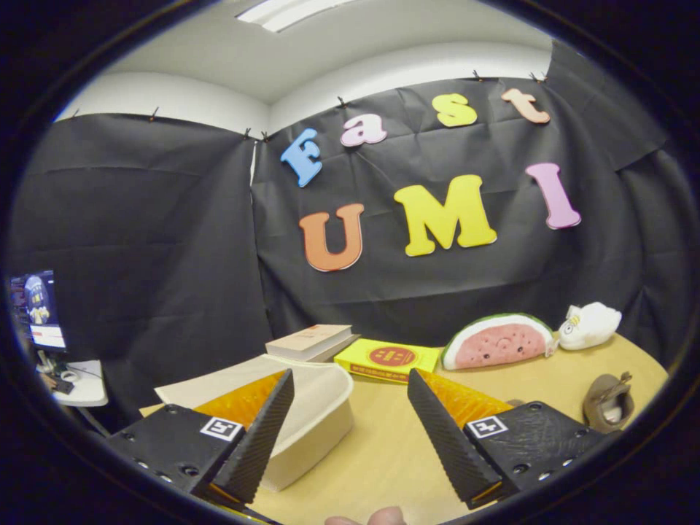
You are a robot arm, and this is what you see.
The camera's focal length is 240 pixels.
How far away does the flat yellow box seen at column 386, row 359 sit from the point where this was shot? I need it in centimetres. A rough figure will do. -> I'd estimate 56 cm.
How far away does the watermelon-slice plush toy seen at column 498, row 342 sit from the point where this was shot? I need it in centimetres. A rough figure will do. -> Close to 46 cm.
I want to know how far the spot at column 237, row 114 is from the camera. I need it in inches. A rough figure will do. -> It's roughly 56 in from the lens.
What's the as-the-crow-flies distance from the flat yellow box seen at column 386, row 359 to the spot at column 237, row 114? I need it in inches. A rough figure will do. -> Around 87 in, point to point.
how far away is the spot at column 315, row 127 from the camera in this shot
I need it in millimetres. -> 1149 mm from the camera.
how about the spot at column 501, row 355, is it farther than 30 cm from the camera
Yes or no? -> yes
